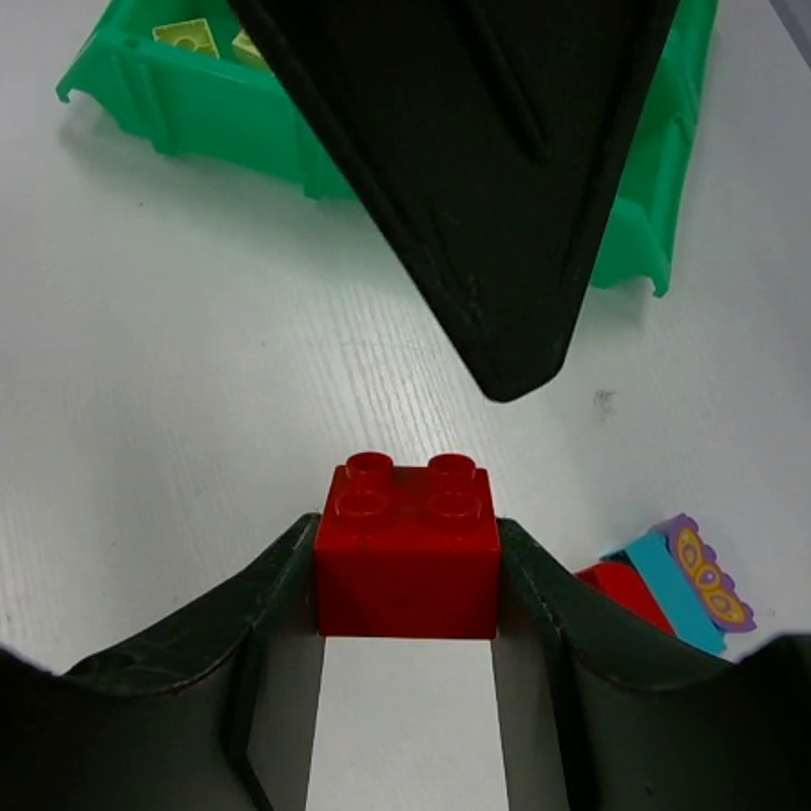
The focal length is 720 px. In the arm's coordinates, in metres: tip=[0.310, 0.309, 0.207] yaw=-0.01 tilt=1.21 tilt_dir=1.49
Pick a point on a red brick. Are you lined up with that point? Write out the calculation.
Red brick: pixel (408, 553)
Where the gripper would land if lowered straight down: (406, 531)
Offset right in the picture ≈ -0.005 m
Offset up in the picture ≈ -0.010 m
Picture right, in the arm's axes = (cos(yaw), sin(yaw)) = (cos(-0.01), sin(-0.01)) = (1.000, -0.010)
Picture up, in the arm's axes = (-sin(yaw), cos(yaw)) = (0.010, 1.000)
Move = offset right × picture right + offset up × picture up = -0.005 × (1.000, -0.010) + (-0.010) × (0.010, 1.000) = (-0.005, -0.010) m
Target = tip + move = (0.310, 0.309) + (-0.005, -0.010) = (0.305, 0.299) m
Length of the move = √((-0.005)² + (-0.010)²) = 0.011 m
Lined up (within 0.02 m)? 0.011 < 0.02, so yes
